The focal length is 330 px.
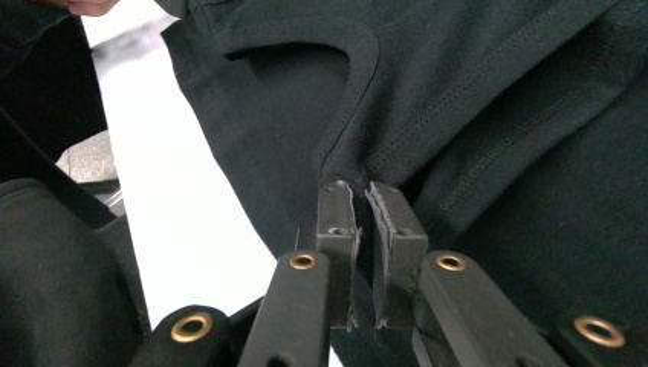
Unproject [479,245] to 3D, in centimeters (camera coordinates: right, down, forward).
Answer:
(4.6, 1.8, 9.9)

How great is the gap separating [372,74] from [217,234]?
11.5cm

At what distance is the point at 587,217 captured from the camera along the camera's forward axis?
0.091m

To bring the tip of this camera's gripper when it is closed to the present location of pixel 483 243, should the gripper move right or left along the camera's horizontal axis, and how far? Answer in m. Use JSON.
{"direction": "right", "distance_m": 0.039}

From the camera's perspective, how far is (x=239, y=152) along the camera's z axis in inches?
7.68

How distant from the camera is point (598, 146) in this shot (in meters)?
0.099

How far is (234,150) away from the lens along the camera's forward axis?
0.198 metres

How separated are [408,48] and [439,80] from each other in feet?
0.121

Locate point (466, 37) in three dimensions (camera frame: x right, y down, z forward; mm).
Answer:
(59, -61, 137)

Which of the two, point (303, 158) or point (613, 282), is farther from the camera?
point (303, 158)

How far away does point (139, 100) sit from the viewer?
27.5 cm

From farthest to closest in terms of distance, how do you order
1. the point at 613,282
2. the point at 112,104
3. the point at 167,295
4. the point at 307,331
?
the point at 112,104, the point at 167,295, the point at 613,282, the point at 307,331

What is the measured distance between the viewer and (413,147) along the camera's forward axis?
0.119 metres

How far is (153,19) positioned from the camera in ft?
1.116

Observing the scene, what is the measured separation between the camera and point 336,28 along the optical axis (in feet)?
0.606

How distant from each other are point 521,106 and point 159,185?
0.204 metres

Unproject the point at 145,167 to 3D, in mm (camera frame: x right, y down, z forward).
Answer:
(-123, -11, 230)

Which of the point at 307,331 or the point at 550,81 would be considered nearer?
the point at 307,331

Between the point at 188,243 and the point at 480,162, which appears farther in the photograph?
the point at 188,243

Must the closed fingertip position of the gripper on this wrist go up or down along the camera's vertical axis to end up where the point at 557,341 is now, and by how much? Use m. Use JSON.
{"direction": "down", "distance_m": 0.019}

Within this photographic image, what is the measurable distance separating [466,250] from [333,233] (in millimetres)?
47

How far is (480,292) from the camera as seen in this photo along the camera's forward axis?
0.061 meters

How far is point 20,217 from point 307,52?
267 millimetres

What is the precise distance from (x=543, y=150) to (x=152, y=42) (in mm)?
340

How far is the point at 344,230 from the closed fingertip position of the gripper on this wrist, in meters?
0.032

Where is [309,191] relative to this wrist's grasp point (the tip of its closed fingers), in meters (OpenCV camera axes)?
(-0.016, -0.002, 0.052)

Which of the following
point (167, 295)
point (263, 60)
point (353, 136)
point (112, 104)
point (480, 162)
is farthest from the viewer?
point (112, 104)
